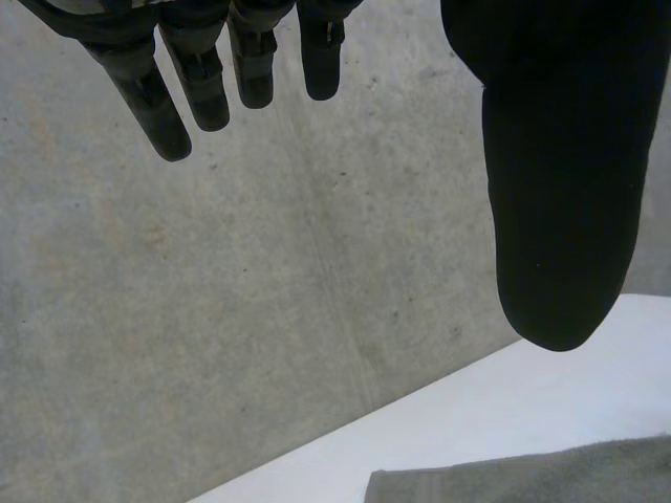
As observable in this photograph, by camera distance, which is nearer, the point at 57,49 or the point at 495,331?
the point at 57,49

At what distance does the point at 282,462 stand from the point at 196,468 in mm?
135

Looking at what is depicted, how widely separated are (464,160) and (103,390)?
29.12 inches

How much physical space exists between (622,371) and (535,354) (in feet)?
0.477

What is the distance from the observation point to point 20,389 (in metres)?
0.569

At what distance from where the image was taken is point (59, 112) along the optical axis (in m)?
0.578

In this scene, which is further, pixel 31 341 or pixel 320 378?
pixel 320 378

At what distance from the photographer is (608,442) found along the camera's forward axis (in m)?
0.473

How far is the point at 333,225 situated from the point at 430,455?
0.387 m

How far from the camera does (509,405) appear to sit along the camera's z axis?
0.641 m

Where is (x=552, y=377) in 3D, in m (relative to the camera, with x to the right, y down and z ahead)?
(0.361, 0.206, 0.686)

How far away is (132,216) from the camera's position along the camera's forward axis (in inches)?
24.09

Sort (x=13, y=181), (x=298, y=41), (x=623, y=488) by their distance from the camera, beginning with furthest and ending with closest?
(x=298, y=41), (x=13, y=181), (x=623, y=488)

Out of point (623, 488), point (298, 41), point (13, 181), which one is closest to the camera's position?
point (623, 488)

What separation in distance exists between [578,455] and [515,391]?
21.0 centimetres

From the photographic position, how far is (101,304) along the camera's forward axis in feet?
1.970

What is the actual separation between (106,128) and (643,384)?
0.890 m

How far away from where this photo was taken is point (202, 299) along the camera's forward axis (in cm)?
64.8

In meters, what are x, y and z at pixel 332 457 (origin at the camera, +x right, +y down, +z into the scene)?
(-0.006, 0.318, 0.642)

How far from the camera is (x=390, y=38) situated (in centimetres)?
75.0

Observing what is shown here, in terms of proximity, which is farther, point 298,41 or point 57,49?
point 298,41

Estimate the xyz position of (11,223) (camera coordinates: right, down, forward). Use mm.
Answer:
(-449, -43, 562)

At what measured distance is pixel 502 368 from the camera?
757mm
